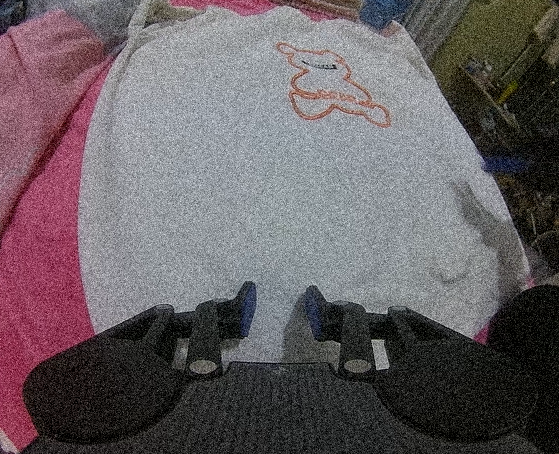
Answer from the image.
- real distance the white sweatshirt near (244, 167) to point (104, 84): 0.16 metres
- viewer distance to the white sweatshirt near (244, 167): 0.19 metres
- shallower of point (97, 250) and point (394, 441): point (394, 441)
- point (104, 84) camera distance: 0.17 metres
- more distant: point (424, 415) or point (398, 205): point (398, 205)
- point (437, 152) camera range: 0.28 metres
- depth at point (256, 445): 0.04 metres
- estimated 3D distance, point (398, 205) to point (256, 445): 0.22 metres
